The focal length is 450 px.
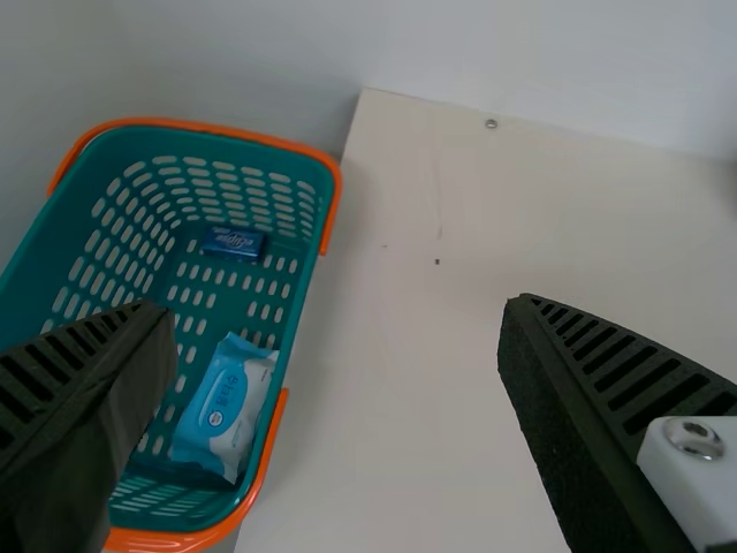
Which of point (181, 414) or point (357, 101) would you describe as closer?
point (181, 414)

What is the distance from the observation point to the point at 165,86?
2.069ft

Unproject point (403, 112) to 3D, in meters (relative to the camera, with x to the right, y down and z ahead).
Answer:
(0.044, -0.196, 0.561)

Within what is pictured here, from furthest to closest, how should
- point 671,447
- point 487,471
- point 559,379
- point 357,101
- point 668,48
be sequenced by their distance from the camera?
1. point 357,101
2. point 668,48
3. point 487,471
4. point 559,379
5. point 671,447

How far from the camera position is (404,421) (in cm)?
41.2

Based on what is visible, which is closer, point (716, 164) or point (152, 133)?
point (152, 133)

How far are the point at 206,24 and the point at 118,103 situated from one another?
0.195 meters

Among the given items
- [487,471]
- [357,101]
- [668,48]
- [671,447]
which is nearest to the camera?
[671,447]

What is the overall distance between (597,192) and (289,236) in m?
0.390

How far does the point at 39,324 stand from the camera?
41.9 cm

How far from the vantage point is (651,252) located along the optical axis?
0.499 meters

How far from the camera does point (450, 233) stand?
495 millimetres

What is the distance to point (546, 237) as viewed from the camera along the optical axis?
0.499 meters

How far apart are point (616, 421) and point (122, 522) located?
1.261 ft

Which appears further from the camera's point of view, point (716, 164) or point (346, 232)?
point (716, 164)

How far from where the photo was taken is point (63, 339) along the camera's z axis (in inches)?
3.58

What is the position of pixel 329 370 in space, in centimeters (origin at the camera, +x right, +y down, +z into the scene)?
(-3.7, 9.6, 42.7)

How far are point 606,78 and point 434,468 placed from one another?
449 millimetres

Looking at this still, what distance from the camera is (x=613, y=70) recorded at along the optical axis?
1.587ft

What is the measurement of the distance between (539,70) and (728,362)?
36.6 cm

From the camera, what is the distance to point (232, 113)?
654 millimetres

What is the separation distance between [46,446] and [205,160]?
491 millimetres

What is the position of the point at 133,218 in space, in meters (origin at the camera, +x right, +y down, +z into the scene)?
(-0.275, -0.060, 0.522)
